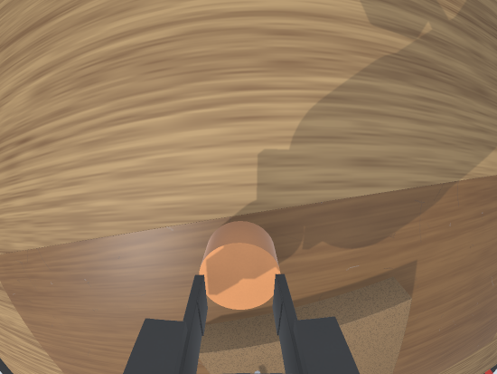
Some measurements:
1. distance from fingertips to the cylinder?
1.2 cm.
